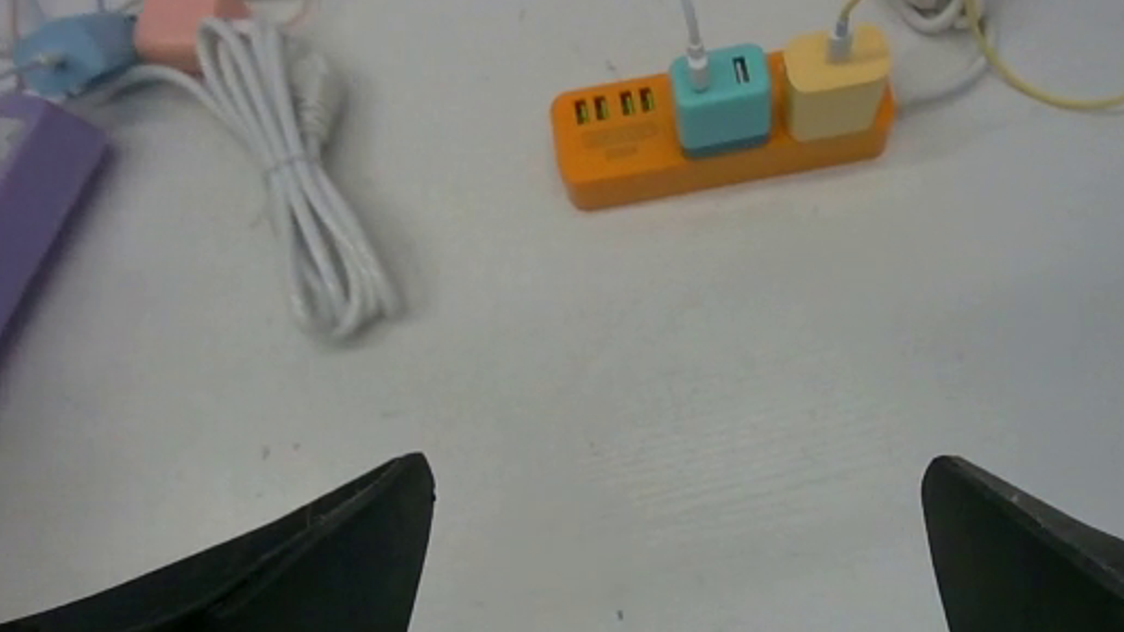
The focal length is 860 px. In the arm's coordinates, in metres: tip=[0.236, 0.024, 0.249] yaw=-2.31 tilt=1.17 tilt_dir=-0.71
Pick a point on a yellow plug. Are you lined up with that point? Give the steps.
Yellow plug: pixel (837, 83)
Going straight down, the gripper lands at: (723, 571)
Error right in the picture ≈ 0.052 m
Error up in the picture ≈ 0.188 m
Picture right, in the arm's axes = (cos(yaw), sin(yaw)) = (cos(-2.31), sin(-2.31)) = (-0.674, -0.739)
Picture up, in the arm's axes = (-sin(yaw), cos(yaw)) = (0.739, -0.674)
Move = error right * picture right + error up * picture up = 0.052 * (-0.674, -0.739) + 0.188 * (0.739, -0.674) = (0.104, -0.165) m
New position = tip + move = (0.236, 0.024) + (0.104, -0.165) = (0.340, -0.141) m
Distance to move = sqrt(0.104^2 + (-0.165)^2) = 0.195 m
Lined up (within 0.02 m)? 0.195 >= 0.02, so no
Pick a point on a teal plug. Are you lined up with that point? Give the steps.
Teal plug: pixel (719, 96)
Going straight down, the gripper lands at: (723, 571)
Error right in the picture ≈ 0.004 m
Error up in the picture ≈ 0.184 m
Picture right, in the arm's axes = (cos(yaw), sin(yaw)) = (cos(-2.31), sin(-2.31)) = (-0.674, -0.739)
Picture up, in the arm's axes = (-sin(yaw), cos(yaw)) = (0.739, -0.674)
Move = error right * picture right + error up * picture up = 0.004 * (-0.674, -0.739) + 0.184 * (0.739, -0.674) = (0.133, -0.127) m
New position = tip + move = (0.236, 0.024) + (0.133, -0.127) = (0.369, -0.103) m
Distance to move = sqrt(0.133^2 + (-0.127)^2) = 0.184 m
Lined up (within 0.02 m)? 0.184 >= 0.02, so no
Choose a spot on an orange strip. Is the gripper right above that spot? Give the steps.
Orange strip: pixel (624, 144)
Going straight down, the gripper lands at: (723, 571)
Error right in the picture ≈ -0.042 m
Error up in the picture ≈ 0.189 m
Picture right, in the arm's axes = (cos(yaw), sin(yaw)) = (cos(-2.31), sin(-2.31)) = (-0.674, -0.739)
Picture up, in the arm's axes = (-sin(yaw), cos(yaw)) = (0.739, -0.674)
Move = error right * picture right + error up * picture up = -0.042 * (-0.674, -0.739) + 0.189 * (0.739, -0.674) = (0.168, -0.096) m
New position = tip + move = (0.236, 0.024) + (0.168, -0.096) = (0.404, -0.072) m
Distance to move = sqrt(0.168^2 + (-0.096)^2) = 0.193 m
Lined up (within 0.02 m)? 0.193 >= 0.02, so no
